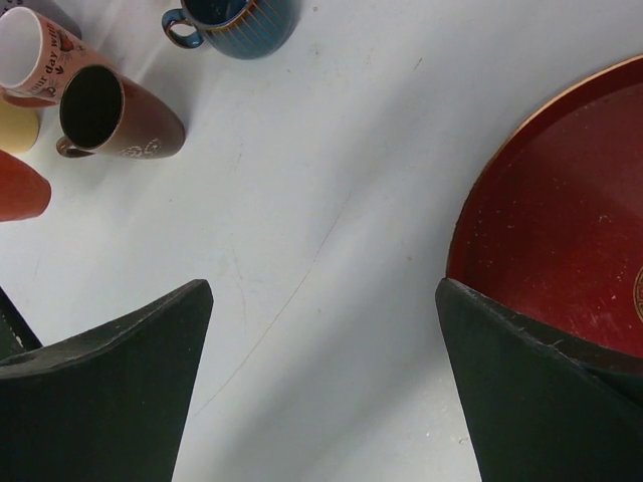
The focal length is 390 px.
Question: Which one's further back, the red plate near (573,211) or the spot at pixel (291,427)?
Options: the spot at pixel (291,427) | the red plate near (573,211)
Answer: the spot at pixel (291,427)

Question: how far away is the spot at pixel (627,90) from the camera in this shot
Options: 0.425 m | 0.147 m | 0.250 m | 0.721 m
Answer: 0.250 m

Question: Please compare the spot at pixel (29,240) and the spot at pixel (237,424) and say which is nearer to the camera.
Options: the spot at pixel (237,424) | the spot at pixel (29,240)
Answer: the spot at pixel (237,424)

